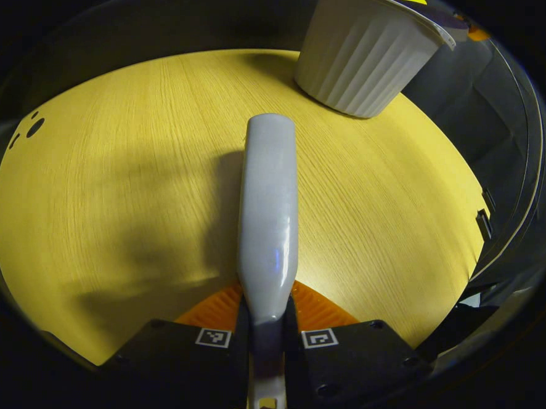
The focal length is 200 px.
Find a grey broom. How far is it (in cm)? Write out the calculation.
Pixel: (268, 207)
Endpoints: (238, 261), (297, 261)
Apparent span = 297 − 238 = 59 px
Physical span ≈ 3.2 cm
Depth = focal length × physical span ÷ apparent span = 200 × 3.2 ÷ 59 = 10.8 cm
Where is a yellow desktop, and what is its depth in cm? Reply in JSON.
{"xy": [121, 182], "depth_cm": 14.1}
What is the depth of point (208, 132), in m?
0.180
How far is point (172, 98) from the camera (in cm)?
19.2
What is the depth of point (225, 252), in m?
0.136
